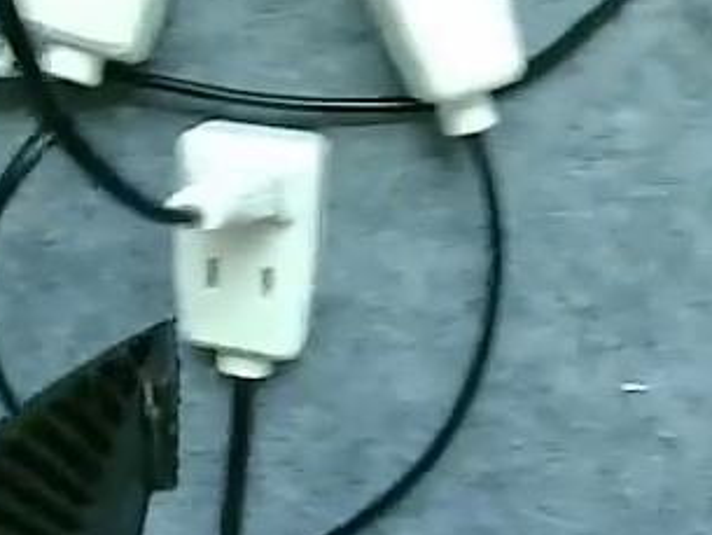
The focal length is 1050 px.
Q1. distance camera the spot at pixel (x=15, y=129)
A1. Roughly 237mm

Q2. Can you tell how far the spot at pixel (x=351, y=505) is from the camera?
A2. Roughly 249mm

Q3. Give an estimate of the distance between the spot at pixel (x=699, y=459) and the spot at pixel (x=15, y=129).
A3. Roughly 167mm

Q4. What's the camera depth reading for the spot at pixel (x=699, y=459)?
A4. Roughly 236mm

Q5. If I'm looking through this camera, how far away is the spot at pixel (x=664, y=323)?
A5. Roughly 230mm

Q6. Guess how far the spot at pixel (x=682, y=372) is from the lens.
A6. Roughly 232mm

